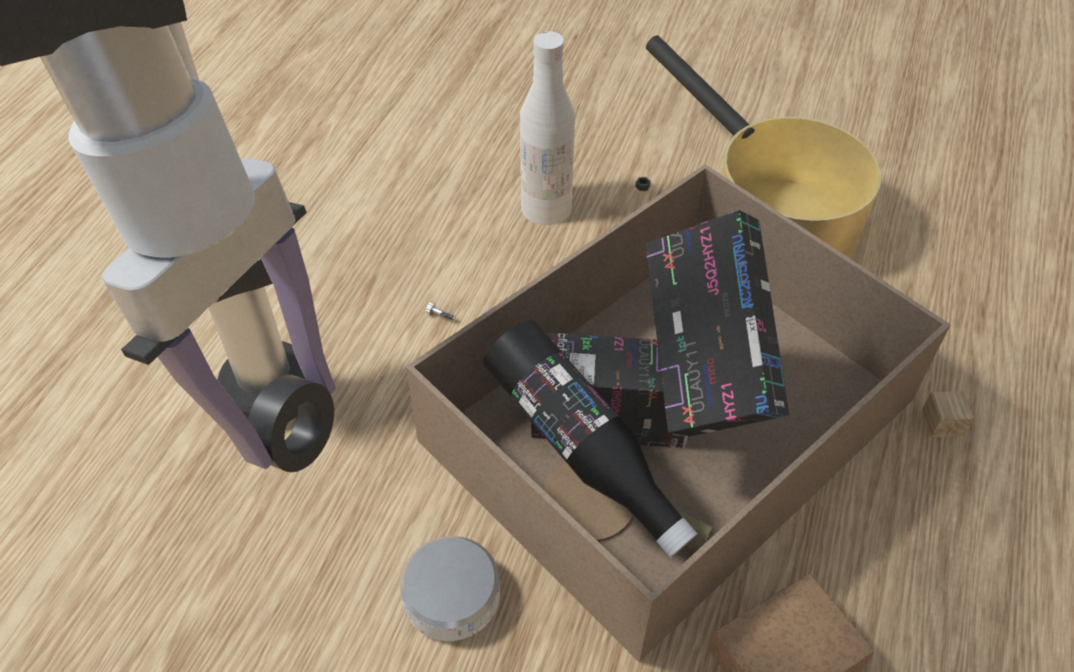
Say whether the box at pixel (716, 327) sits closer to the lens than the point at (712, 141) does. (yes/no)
yes
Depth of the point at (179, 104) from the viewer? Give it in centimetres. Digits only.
43.4
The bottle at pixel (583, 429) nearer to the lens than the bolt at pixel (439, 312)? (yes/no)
yes
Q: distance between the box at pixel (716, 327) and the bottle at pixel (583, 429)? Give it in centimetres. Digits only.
14.5
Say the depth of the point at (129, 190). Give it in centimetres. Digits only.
43.9
